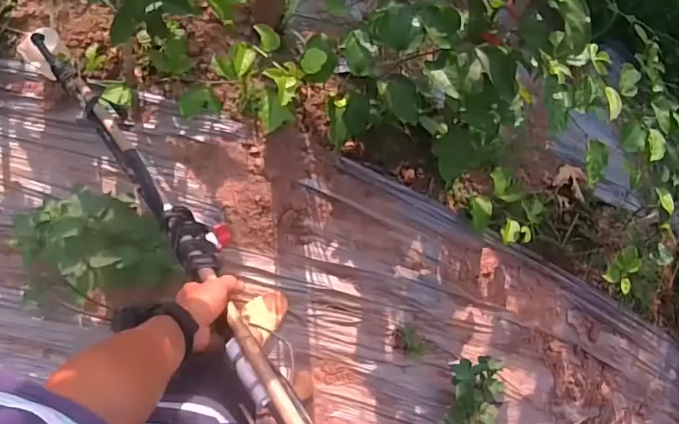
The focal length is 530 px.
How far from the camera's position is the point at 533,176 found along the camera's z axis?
152.1cm

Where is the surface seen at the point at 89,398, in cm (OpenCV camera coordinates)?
(-18.2, 13.8, 34.1)

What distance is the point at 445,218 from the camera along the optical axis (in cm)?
141.2

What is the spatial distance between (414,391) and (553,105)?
0.79 m

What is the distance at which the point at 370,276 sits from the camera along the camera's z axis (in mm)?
1331

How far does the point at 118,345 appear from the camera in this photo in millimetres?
387

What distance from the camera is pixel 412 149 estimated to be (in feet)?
4.73

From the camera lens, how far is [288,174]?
1296 millimetres

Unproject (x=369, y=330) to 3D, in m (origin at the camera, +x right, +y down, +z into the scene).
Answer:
(0.083, 0.295, 1.336)

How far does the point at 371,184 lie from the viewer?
53.82 inches

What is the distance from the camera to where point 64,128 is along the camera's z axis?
3.894 feet

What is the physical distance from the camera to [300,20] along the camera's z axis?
1.37 m

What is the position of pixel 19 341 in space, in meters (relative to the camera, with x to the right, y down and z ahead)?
(-0.759, 0.301, 1.067)
